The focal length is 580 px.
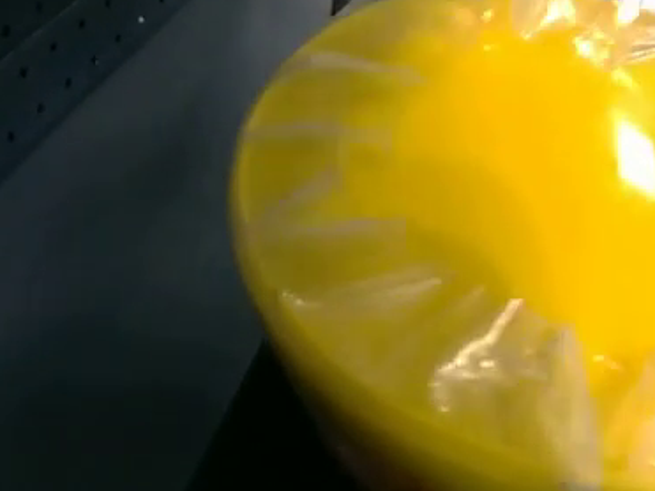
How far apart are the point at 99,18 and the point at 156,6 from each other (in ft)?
0.178

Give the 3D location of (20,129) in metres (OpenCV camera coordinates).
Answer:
(-0.163, -0.062, 0.339)

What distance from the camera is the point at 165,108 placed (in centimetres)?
36.7

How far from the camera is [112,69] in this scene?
0.390 meters

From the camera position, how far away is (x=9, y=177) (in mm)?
335

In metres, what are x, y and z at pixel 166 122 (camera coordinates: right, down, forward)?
(-0.092, -0.072, 0.359)

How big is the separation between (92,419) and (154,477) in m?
0.038

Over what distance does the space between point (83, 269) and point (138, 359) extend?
0.194 ft

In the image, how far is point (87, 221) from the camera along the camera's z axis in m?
0.314

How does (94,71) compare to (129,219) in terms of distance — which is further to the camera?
(94,71)

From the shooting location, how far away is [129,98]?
14.77 inches

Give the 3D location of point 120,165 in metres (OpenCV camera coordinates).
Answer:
(-0.112, -0.044, 0.339)

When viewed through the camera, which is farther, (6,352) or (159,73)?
(159,73)

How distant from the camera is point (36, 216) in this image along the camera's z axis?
0.317 m

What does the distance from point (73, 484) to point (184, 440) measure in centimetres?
4.3

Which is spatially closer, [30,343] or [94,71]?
[30,343]

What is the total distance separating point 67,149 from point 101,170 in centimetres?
2.8

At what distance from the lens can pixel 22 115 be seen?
338 mm

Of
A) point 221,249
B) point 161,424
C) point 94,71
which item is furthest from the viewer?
point 94,71

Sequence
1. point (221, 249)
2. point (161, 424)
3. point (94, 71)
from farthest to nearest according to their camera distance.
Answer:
point (94, 71), point (221, 249), point (161, 424)

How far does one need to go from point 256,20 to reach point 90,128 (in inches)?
5.65

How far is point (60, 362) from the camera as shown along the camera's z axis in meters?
0.264

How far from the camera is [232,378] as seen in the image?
0.257 metres
